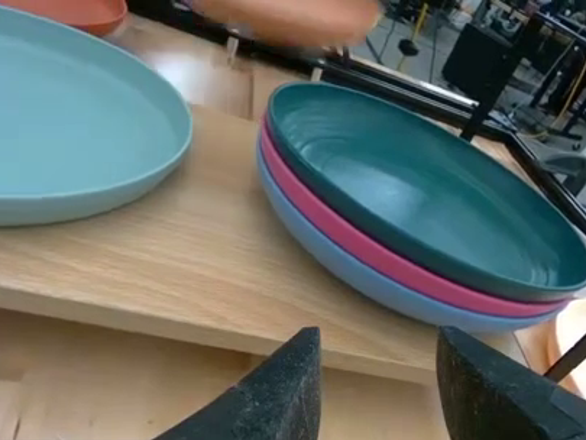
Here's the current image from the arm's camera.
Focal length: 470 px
Camera frame vertical offset sign from the gripper's centerline for the light blue plate seen at [35, 128]: Up
TCP lateral offset to the light blue plate seen at [35, 128]: Left: 6 inches
jaw tip to the dark teal plate seen at [421, 190] distance: 9 inches
